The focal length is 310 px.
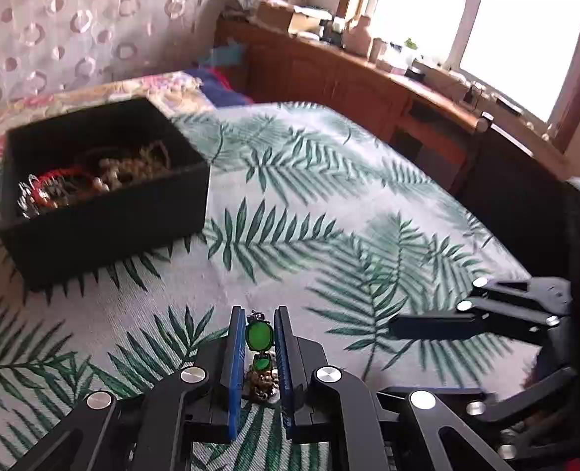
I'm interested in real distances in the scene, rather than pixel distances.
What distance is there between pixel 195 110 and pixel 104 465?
1129 millimetres

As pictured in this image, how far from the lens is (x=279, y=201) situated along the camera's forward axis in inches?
9.97

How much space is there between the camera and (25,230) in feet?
0.357

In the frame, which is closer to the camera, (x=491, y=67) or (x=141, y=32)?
(x=491, y=67)

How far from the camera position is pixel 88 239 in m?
0.143

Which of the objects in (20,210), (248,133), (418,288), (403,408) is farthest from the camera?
(248,133)

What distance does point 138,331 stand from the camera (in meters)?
0.145

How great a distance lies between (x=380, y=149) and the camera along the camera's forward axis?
0.386 metres

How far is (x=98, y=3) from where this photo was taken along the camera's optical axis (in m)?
1.143

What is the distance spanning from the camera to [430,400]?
6.7cm

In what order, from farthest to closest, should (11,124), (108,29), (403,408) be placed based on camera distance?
1. (108,29)
2. (11,124)
3. (403,408)

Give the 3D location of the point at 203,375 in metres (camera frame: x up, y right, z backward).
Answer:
(-0.040, -0.024, -0.077)

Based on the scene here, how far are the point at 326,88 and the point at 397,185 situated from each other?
127.0 centimetres

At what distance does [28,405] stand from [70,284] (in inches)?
3.16

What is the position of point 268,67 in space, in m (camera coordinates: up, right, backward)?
(0.996, -0.108, -1.615)

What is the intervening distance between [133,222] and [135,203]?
0.045 feet

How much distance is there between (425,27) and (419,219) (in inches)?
67.28

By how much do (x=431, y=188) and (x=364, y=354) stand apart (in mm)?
258

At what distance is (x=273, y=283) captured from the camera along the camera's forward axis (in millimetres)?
193

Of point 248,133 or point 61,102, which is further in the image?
point 61,102

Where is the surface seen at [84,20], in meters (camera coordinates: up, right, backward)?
(1.302, -1.172, -1.160)

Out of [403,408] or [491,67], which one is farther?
[491,67]

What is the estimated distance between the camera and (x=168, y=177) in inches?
6.15
